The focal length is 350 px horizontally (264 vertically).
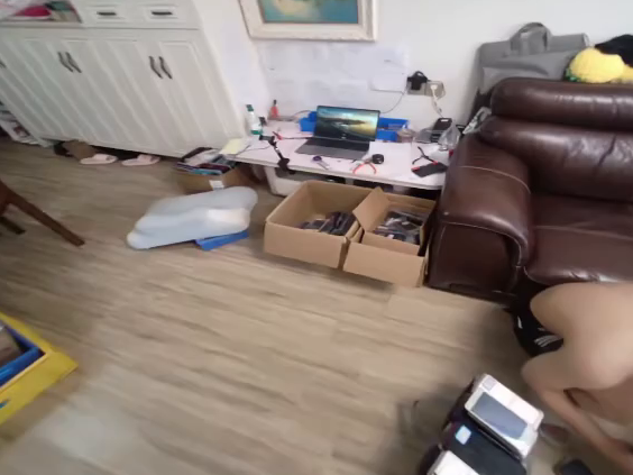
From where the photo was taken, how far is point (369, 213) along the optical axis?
1.502m

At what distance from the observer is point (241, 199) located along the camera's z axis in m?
1.804

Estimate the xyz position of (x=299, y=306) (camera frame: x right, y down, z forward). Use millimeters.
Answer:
(-59, 346, 1562)

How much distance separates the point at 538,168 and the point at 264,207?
4.947 ft

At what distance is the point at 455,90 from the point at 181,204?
145.8 cm

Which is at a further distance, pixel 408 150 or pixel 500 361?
pixel 408 150

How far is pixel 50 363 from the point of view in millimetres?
1540

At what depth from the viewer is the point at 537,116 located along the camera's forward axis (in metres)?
1.232

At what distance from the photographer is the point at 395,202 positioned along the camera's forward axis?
1.617 metres

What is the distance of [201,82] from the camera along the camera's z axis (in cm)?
168.1

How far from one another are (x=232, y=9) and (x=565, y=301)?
6.502ft

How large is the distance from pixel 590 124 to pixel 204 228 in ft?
5.700

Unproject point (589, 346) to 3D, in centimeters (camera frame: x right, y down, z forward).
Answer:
(63.3, 32.7, 83.2)

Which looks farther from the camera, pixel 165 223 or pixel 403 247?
pixel 165 223

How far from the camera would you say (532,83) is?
120.4 cm

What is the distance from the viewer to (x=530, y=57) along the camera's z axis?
1163 millimetres

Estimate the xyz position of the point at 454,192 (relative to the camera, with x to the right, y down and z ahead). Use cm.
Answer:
(50.8, -21.9, 123.1)

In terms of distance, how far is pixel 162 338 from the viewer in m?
1.571

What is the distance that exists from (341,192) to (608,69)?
1303 mm

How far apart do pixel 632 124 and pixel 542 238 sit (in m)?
0.693

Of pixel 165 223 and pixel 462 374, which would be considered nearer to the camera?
pixel 462 374
